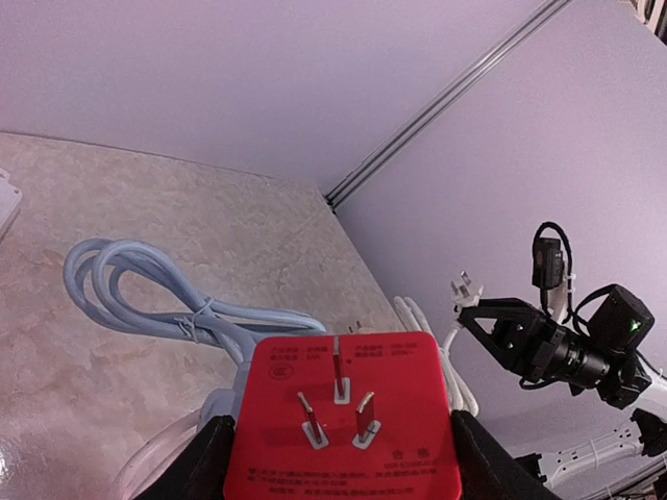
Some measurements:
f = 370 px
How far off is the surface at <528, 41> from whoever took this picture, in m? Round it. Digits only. 0.71
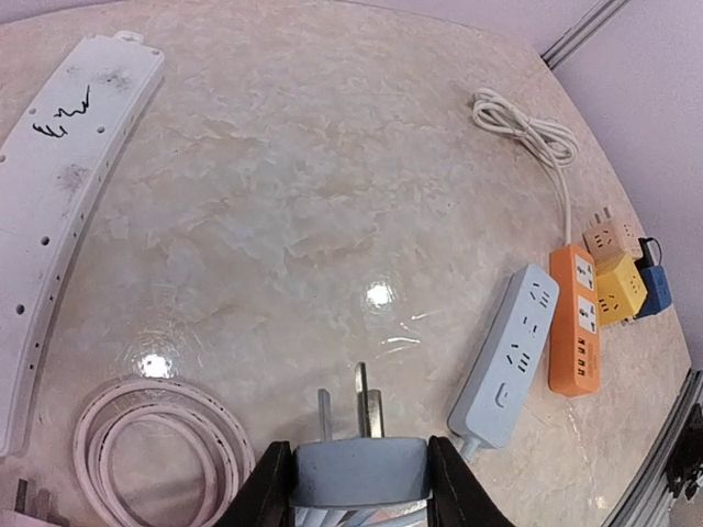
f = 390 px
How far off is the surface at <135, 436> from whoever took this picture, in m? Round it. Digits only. 0.19
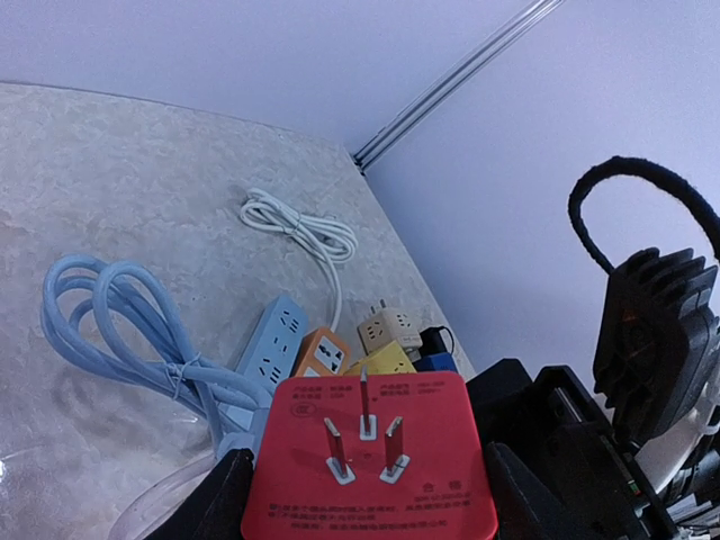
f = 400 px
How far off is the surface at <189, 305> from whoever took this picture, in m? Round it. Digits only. 0.36
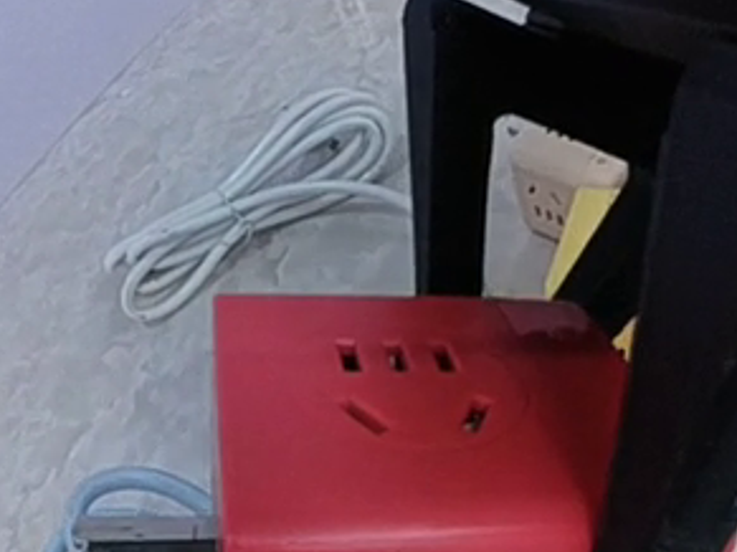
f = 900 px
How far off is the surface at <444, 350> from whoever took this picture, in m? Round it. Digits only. 0.11
